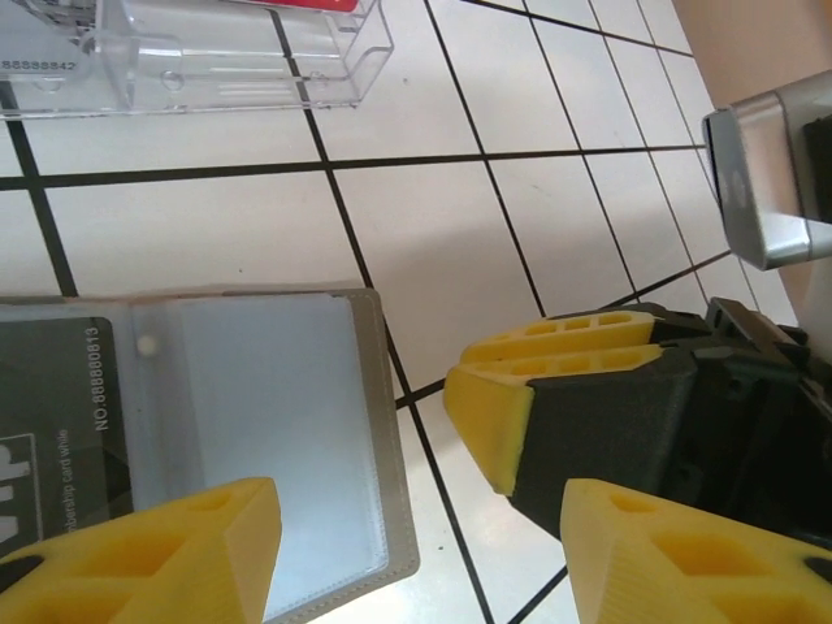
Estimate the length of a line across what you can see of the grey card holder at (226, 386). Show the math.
Actual size ≈ 10.7 cm
Edge pixels: (38, 467), (400, 450)
Size in pixels = √((400 - 38)² + (467 - 450)²) = 362 px
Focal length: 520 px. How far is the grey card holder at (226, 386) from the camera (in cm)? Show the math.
Distance from the camera = focal length × actual size / size in pixels = 520 × 10.7 / 362 = 15.4 cm
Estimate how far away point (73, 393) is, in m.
0.13
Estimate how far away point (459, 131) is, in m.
0.26
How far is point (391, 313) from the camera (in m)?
0.21
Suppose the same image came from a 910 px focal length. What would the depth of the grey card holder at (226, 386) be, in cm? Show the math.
Distance from the camera = focal length × actual size / size in pixels = 910 × 10.7 / 362 = 26.9 cm
